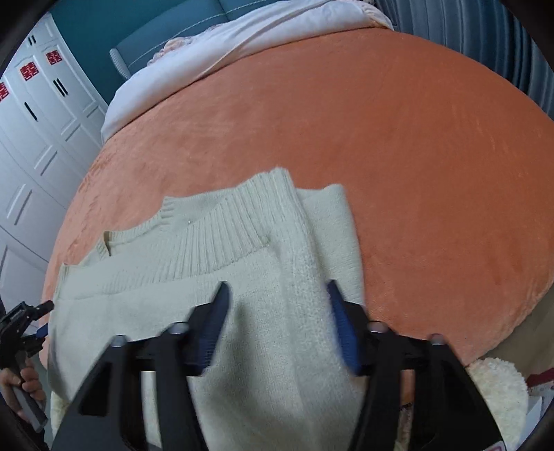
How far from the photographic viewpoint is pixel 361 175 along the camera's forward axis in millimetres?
196

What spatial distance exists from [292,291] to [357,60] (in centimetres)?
59.4

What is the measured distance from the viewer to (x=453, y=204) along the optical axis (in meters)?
0.15

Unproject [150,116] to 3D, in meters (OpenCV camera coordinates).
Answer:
(-0.514, -0.471, 0.641)

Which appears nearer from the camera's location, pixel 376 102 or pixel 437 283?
pixel 437 283

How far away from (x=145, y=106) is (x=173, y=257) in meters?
0.98

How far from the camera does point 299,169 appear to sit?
0.725 ft

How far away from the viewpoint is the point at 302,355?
0.10m

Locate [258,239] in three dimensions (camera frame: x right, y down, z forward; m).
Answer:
(-0.015, 0.003, 0.154)

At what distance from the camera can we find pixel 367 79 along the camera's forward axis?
0.31m

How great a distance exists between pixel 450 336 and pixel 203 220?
8.93 inches

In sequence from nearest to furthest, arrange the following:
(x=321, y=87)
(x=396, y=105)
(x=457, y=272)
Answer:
(x=457, y=272)
(x=396, y=105)
(x=321, y=87)

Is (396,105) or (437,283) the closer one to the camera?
(437,283)

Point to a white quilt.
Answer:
(242,37)

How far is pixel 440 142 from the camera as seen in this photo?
0.627 ft

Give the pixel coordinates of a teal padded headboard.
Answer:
(166, 24)

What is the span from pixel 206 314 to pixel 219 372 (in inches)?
2.45

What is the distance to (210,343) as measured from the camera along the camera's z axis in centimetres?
7.5

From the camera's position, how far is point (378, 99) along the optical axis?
0.872 feet

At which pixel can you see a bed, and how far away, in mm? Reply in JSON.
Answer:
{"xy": [398, 146], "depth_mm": 204}
